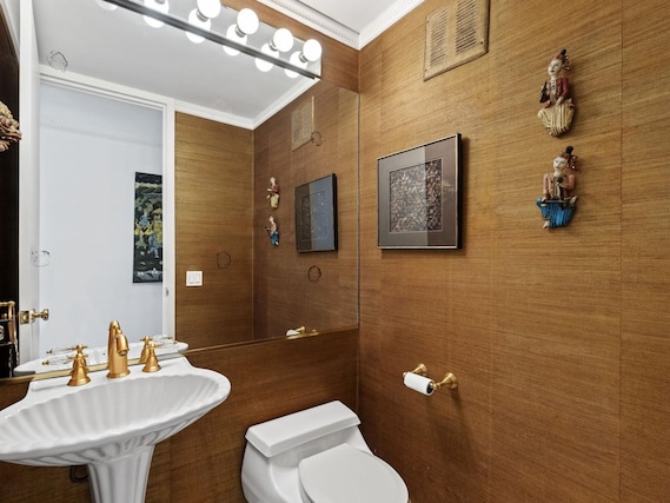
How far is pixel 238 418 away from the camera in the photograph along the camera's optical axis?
151cm

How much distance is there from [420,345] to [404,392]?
0.25m

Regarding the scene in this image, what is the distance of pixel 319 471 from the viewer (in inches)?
52.7

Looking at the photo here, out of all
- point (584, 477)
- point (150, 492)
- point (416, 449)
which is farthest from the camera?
point (416, 449)

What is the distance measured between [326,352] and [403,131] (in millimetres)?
1124

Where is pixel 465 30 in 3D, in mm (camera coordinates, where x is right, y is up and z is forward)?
(499, 847, 1380)

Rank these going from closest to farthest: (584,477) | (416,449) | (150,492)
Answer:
(584,477), (150,492), (416,449)

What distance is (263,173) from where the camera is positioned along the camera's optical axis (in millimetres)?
1710

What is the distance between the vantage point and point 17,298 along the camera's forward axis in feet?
3.69

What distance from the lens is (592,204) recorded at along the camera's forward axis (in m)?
1.05

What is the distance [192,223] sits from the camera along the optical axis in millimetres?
1516

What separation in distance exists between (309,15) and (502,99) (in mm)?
1076

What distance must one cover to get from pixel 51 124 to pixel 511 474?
6.46ft

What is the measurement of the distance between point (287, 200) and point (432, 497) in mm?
1458

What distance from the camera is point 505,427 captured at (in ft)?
4.13

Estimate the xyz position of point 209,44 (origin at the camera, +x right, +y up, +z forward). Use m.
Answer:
(-0.55, 0.90, 1.55)

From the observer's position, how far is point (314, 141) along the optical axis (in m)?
1.88

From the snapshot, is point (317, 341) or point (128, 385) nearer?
point (128, 385)

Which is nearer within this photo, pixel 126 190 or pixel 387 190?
pixel 126 190

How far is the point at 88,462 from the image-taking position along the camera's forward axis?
35.9 inches

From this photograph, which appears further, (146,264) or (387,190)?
(387,190)

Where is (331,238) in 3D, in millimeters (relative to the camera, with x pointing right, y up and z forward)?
(-20, 69, 1917)

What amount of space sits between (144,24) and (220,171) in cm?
63
